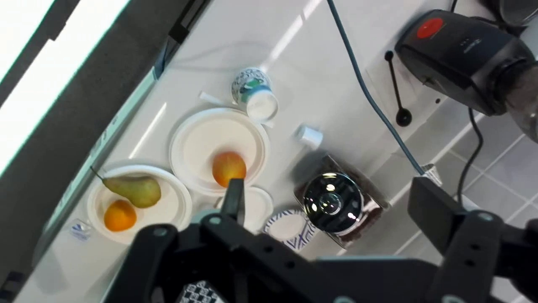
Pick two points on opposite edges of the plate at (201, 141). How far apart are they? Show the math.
True size ≈ 22.7 cm
Edges: (171, 168), (266, 133)
Apparent size = √((266 − 171)² + (168 − 133)²) = 101 px
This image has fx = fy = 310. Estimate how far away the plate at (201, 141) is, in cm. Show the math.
Distance from the camera = focal length × true size / apparent size = 310 × 22.7 / 101 = 69.7 cm
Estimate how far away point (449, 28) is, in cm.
58.1
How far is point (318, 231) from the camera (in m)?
0.88
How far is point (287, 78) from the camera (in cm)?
66.8
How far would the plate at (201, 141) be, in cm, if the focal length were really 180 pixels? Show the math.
Distance from the camera = focal length × true size / apparent size = 180 × 22.7 / 101 = 40.5 cm
